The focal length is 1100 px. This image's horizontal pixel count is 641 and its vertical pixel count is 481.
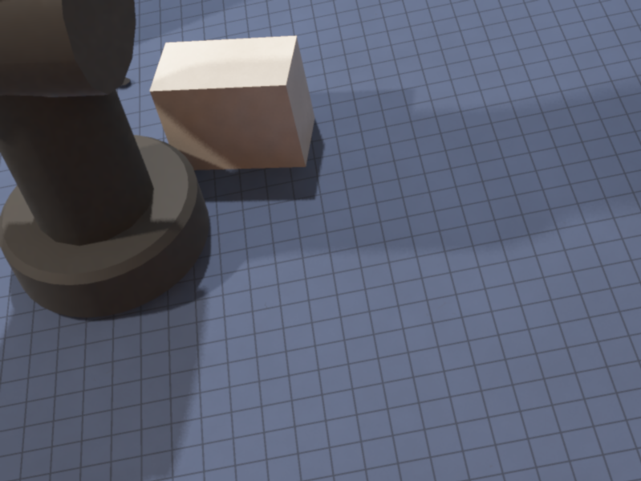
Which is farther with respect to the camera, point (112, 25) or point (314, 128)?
point (314, 128)

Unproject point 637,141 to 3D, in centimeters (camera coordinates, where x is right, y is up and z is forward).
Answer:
(17.3, 5.4, 60.2)

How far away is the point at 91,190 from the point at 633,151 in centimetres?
28.9

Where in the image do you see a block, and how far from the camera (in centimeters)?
[235, 103], 60.1 centimeters

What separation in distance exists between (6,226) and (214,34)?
215 mm

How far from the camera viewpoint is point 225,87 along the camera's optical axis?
0.593m

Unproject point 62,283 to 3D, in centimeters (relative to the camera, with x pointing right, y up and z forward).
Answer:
(-13.1, -2.2, 55.8)

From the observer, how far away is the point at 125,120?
1.805 feet

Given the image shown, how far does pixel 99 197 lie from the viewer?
0.549m

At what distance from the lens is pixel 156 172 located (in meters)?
0.597

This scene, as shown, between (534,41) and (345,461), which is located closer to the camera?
(345,461)

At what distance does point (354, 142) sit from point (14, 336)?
0.218 metres

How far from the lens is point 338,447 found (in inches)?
19.85

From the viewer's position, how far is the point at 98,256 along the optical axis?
1.842 ft

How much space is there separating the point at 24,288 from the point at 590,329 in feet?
0.967

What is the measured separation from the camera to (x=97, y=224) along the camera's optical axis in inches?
22.00

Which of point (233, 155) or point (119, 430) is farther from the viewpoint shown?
point (233, 155)

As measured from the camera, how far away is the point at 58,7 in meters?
0.448
